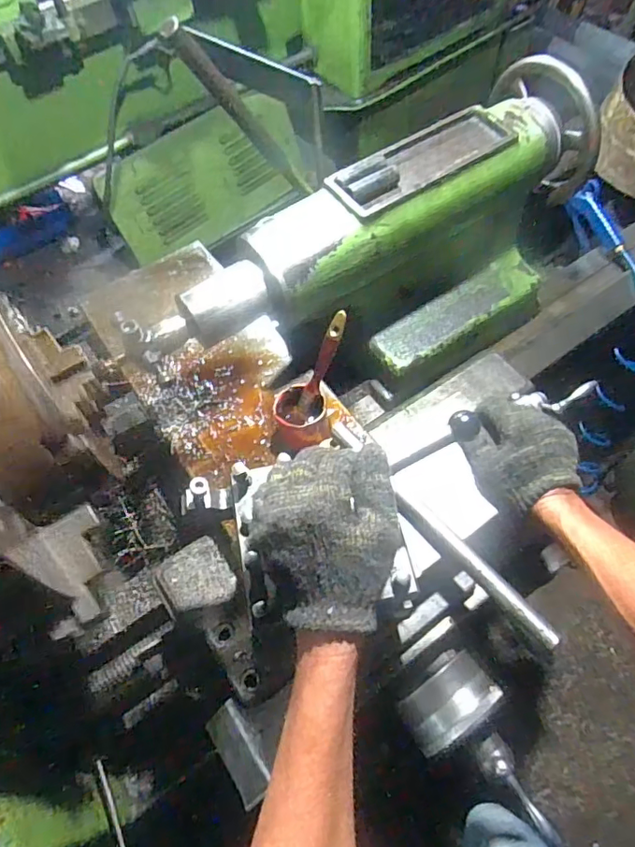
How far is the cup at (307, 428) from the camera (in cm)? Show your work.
Edges: (293, 384), (293, 456)
True size ≈ 8.9 cm
Apparent size = 456 − 384 = 72 px
Focal length ≈ 530 px
Distance = focal length × true size ÷ apparent size = 530 × 8.9 ÷ 72 = 65.5 cm
